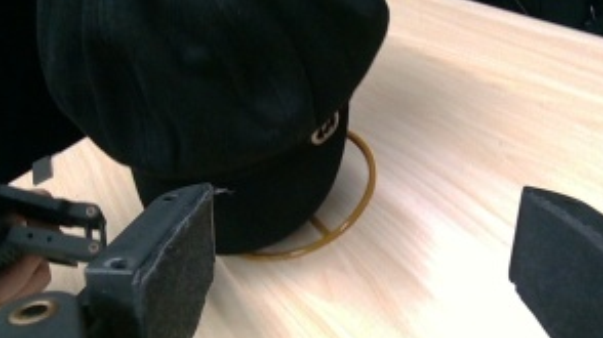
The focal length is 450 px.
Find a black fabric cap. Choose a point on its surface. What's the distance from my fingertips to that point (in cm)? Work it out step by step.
Where the fingertips would meet: at (354, 204), depth: about 11.2 cm
Black fabric cap: at (212, 29), depth: about 21.7 cm
Ahead = object depth - fingertip depth = 21.7 - 11.2 = 10.5 cm
Right of the fingertips: about -6.1 cm
Down from the fingertips: about -7.9 cm
Straight-line distance = sqrt(ahead^2 + right^2 + down^2) = sqrt(10.5^2 + (-6.1)^2 + (-7.9)^2) = 14.5 cm
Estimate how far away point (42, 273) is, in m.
0.298
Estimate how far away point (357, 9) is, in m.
0.238
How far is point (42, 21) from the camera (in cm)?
24.8
